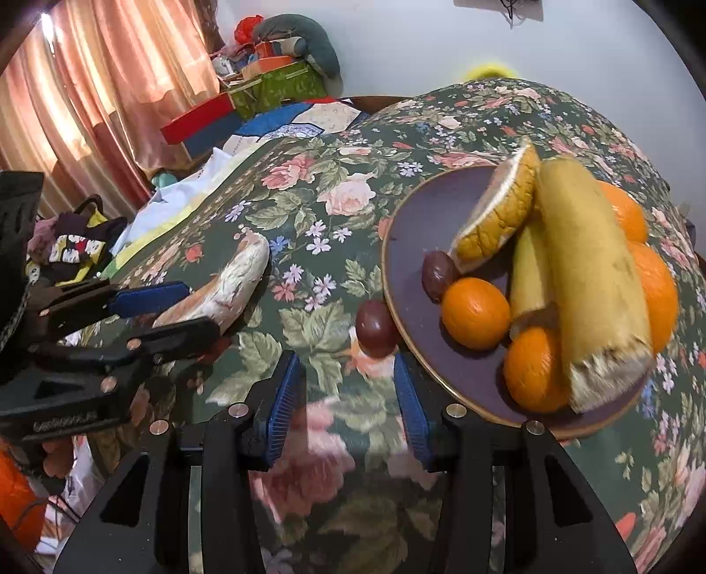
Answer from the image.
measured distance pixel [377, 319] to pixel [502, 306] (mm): 58
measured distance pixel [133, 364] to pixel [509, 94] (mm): 599
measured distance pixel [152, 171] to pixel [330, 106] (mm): 1143
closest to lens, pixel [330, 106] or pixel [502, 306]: pixel [502, 306]
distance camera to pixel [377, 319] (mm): 125
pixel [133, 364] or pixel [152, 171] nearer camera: pixel [133, 364]
